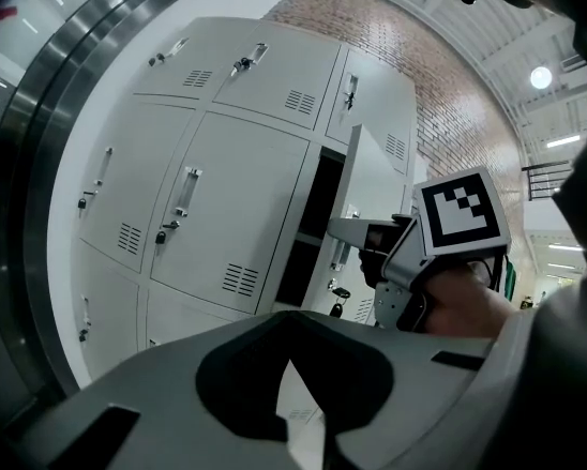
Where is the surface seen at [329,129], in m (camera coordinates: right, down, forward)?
(0.088, -0.257, 0.343)

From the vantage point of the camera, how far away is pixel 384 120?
1.209 feet

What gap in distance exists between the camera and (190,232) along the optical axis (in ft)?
1.004

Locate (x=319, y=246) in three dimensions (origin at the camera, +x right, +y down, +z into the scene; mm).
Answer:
(58, 26, 356)

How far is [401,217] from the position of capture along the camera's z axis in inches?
5.19

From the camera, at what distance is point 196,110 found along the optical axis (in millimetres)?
289

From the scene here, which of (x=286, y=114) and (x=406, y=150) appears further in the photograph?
(x=406, y=150)

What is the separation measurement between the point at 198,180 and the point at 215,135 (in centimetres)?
11.0

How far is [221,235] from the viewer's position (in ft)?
1.042

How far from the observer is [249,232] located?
0.327m

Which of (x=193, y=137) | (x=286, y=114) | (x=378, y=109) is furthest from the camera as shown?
(x=378, y=109)

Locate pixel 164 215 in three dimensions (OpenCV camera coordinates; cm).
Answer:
(-28.1, -4.0, 29.4)

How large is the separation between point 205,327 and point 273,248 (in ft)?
0.814

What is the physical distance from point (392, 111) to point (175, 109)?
61.0 cm

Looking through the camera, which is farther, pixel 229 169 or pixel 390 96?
pixel 390 96

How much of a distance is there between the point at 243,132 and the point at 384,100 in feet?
1.435

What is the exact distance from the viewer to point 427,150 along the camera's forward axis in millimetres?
902

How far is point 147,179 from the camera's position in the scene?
0.919 ft

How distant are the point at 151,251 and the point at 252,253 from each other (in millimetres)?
234

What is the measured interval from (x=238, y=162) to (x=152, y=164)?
8.24 inches

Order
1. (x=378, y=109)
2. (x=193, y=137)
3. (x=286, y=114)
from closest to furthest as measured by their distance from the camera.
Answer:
(x=193, y=137), (x=286, y=114), (x=378, y=109)

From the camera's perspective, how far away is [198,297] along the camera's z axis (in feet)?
1.035

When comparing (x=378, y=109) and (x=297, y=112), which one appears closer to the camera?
(x=297, y=112)
